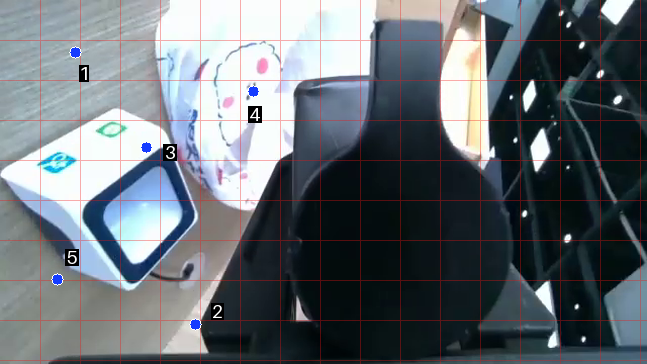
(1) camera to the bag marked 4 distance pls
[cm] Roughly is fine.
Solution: 30
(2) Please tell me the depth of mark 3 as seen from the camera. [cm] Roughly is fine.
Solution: 24
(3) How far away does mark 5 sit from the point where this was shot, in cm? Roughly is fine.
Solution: 27
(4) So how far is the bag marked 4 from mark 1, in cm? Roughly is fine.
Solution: 13
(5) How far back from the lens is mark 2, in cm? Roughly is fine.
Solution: 49
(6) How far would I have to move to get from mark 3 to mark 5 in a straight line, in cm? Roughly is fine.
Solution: 15
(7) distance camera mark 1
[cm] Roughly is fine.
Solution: 23
